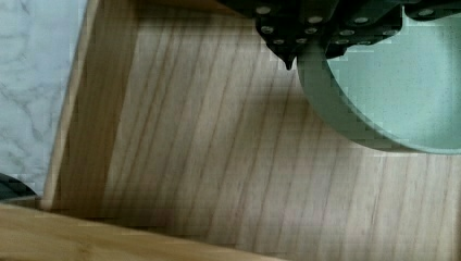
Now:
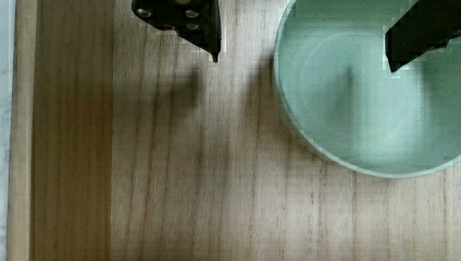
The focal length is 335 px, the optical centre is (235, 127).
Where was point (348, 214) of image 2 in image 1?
[259, 201]
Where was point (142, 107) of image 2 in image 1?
[141, 107]
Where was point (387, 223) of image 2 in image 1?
[283, 212]
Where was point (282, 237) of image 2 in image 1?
[213, 207]
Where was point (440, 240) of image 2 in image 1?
[317, 231]
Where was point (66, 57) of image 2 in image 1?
[98, 74]
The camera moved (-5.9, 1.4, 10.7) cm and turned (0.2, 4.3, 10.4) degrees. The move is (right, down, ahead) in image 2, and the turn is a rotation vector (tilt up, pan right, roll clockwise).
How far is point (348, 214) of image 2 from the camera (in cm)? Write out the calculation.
Same point in image 1: (259, 201)
Lens distortion: small
Corrected for the turn = (259, 201) rotated by (-0.2, -4.3, -10.4) degrees = (247, 199)
Shift in x = 247 − 348 = -101 px
Pixels from centre = 247 − 235 = 12 px
Depth = (focal length × move right − pixels from centre × move ahead) ÷ shift = (335 × (-5.9) − 12 × 10.7) ÷ (-101) = (-1976.5 − 128.4) ÷ (-101) = -2104.9 ÷ (-101) = 20.8 cm
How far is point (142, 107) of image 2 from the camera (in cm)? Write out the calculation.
Same point in image 1: (141, 107)
Lens distortion: small
Corrected for the turn = (141, 107) rotated by (-0.2, -4.3, -10.4) degrees = (111, 128)
Shift in x = 111 − 142 = -31 px
Pixels from centre = 111 − 235 = -124 px
Depth = (focal length × move right − pixels from centre × move ahead) ÷ shift = (335 × (-5.9) − (-124) × 10.7) ÷ (-31) = (-1976.5 − (-1326.8)) ÷ (-31) = -649.7 ÷ (-31) = 21.0 cm
